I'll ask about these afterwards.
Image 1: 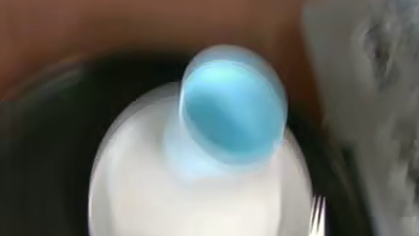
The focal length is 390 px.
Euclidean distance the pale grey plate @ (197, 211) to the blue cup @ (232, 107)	9.9 centimeters.
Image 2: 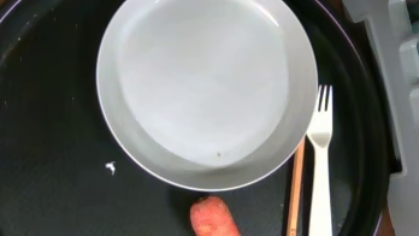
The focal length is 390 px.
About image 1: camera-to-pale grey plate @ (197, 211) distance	32.4 centimeters.
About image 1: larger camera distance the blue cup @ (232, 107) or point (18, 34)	Point (18, 34).
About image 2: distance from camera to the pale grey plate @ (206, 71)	34.6 centimeters.
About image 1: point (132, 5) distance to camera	37.2 centimeters.
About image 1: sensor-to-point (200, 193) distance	32.9 centimeters.
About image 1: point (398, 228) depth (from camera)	33.3 centimeters.
